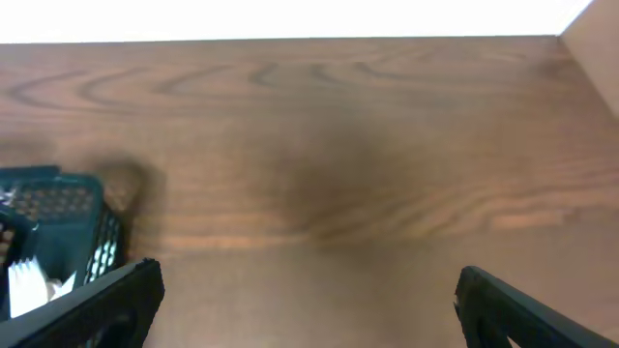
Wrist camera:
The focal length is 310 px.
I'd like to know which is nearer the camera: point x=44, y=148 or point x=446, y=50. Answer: point x=44, y=148
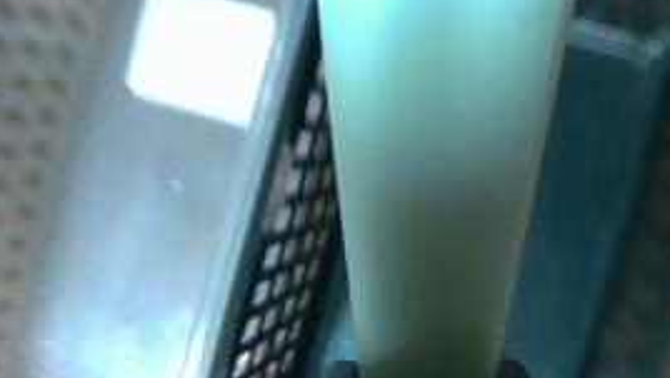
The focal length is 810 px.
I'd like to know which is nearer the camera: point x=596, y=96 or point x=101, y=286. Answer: point x=596, y=96
